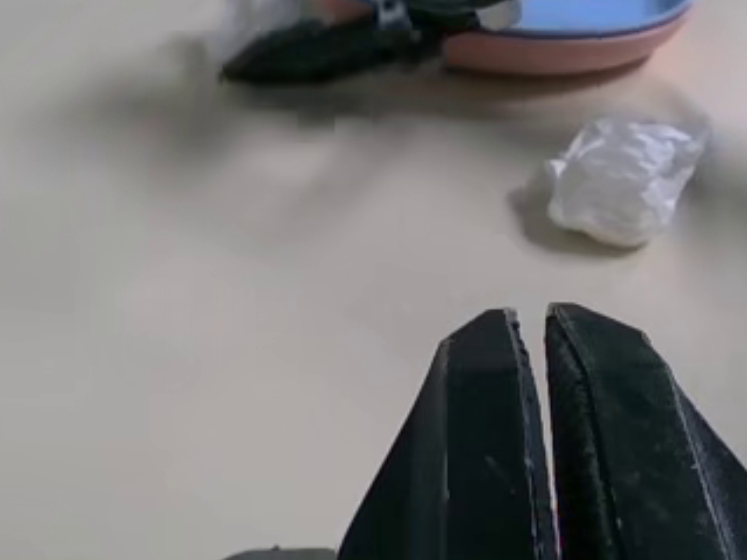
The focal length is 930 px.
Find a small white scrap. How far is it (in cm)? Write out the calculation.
Pixel: (621, 174)
Edges: (549, 182), (687, 182)
Apparent size = 687 - 549 = 138 px
Real size ≈ 4.6 cm
Distance = focal length × real size / apparent size = 930 × 4.6 / 138 = 31.0 cm
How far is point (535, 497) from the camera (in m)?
0.066
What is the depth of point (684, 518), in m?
0.064
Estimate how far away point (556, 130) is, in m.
0.358
